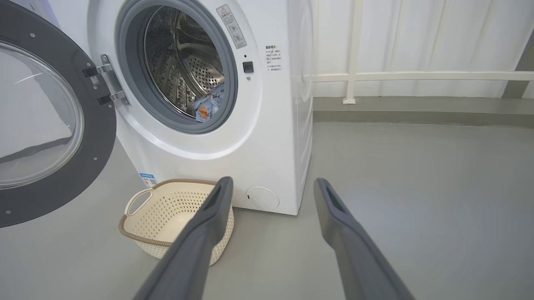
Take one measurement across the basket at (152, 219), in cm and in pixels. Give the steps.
True size ≈ 22.7 cm
Edges: (135, 242), (183, 179)
Size in the image = √((183 - 135)² + (242 - 179)²) = 79 px
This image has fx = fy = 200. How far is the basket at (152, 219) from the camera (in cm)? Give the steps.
Depth = focal length × true size / size in the image = 200 × 22.7 / 79 = 57.5 cm
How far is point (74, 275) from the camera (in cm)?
54.3
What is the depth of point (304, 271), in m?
0.49
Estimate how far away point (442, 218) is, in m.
0.56
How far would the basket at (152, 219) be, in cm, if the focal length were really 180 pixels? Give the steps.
Depth = focal length × true size / size in the image = 180 × 22.7 / 79 = 51.7 cm
